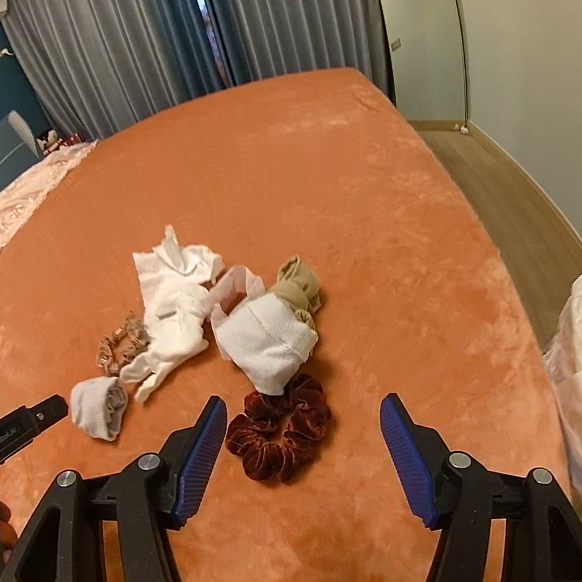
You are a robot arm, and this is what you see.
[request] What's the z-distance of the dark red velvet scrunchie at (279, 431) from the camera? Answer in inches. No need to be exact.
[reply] I'd say 9 in.
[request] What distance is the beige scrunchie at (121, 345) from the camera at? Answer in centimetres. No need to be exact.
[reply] It's 31 cm away.
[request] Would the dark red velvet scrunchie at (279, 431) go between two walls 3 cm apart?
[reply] No
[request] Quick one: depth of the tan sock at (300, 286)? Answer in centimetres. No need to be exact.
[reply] About 26 cm from the camera.
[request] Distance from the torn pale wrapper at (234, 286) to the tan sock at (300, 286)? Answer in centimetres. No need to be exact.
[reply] It's about 7 cm.
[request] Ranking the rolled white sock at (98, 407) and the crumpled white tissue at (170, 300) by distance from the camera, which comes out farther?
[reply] The crumpled white tissue is the more distant one.
